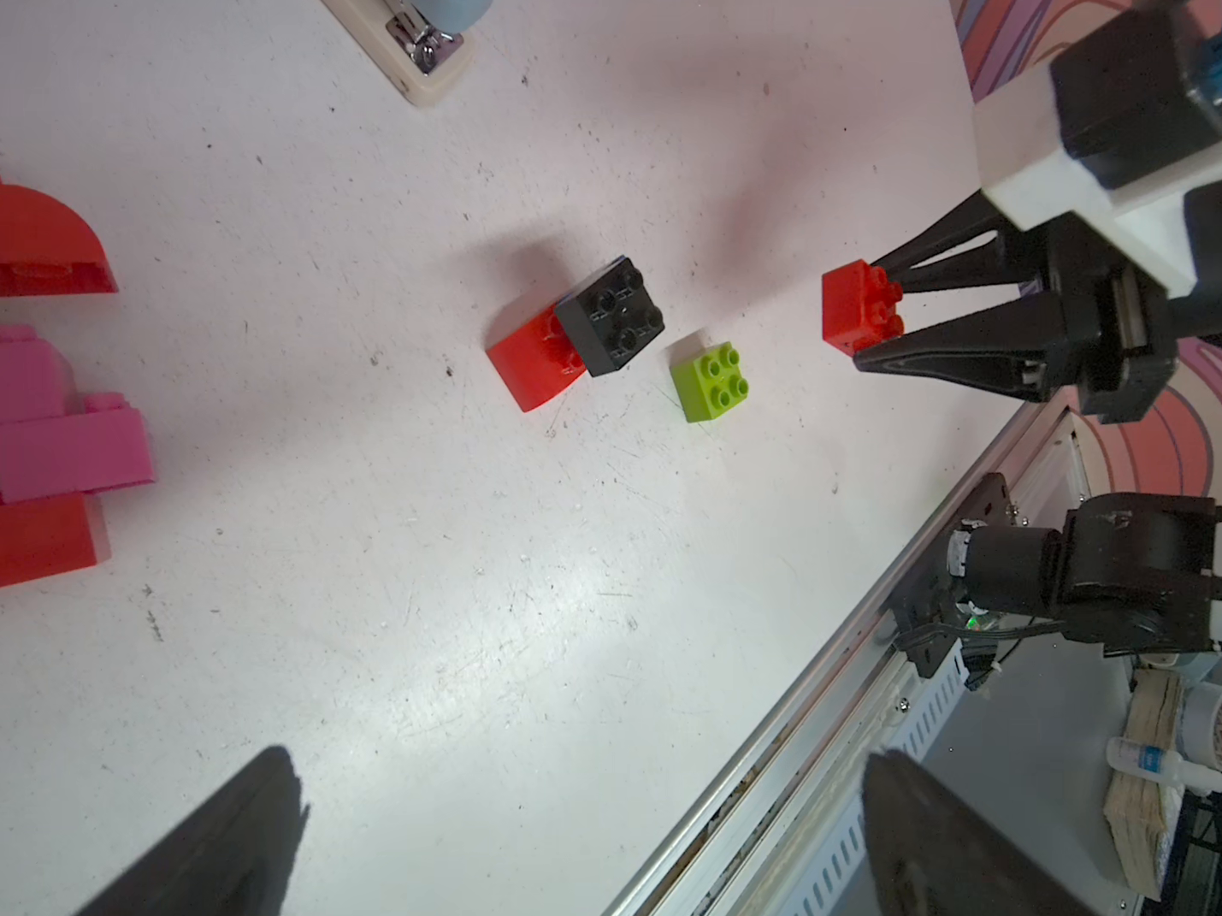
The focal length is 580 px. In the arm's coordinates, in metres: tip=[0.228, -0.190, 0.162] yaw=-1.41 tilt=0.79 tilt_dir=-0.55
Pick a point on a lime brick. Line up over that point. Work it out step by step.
Lime brick: pixel (711, 385)
Spot straight below the gripper: (357, 635)
Offset right in the picture ≈ 0.172 m
Offset up in the picture ≈ 0.107 m
Picture right, in the arm's axes = (cos(yaw), sin(yaw)) = (cos(-1.41), sin(-1.41)) = (0.160, -0.987)
Picture up, in the arm's axes = (-sin(yaw), cos(yaw)) = (0.987, 0.160)
Move = offset right × picture right + offset up × picture up = 0.172 × (0.160, -0.987) + 0.107 × (0.987, 0.160) = (0.133, -0.153) m
Goal = tip + move = (0.228, -0.190) + (0.133, -0.153) = (0.361, -0.343) m
Distance to move = √(0.133² + (-0.153)²) = 0.203 m
Lined up before moving (within 0.02 m)? 0.203 ≥ 0.02, so no
